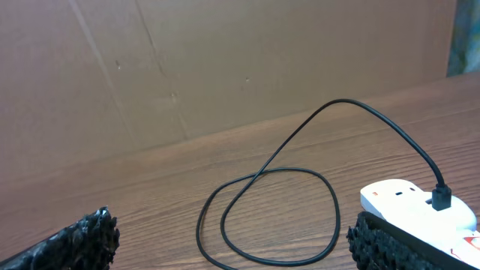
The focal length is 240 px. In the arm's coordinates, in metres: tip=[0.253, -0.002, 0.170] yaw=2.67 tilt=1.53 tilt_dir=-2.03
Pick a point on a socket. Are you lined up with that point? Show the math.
Socket: at (420, 206)
Spot straight below the gripper: below the picture
Error right in the picture: about 0.144 m
Error up in the picture: about 0.106 m
Picture right, in the arm's axes = (cos(yaw), sin(yaw)) = (cos(2.67), sin(2.67)) = (-0.891, 0.454)
Picture up, in the arm's axes = (-sin(yaw), cos(yaw)) = (-0.454, -0.891)
Move = error right * picture right + error up * picture up = 0.144 * (-0.891, 0.454) + 0.106 * (-0.454, -0.891) = (-0.176, -0.029) m
Target = tip + move = (0.253, -0.002) + (-0.176, -0.029) = (0.077, -0.031) m
Length of the move = sqrt((-0.176)^2 + (-0.029)^2) = 0.178 m
Lined up (within 0.02 m)? 0.178 >= 0.02, so no
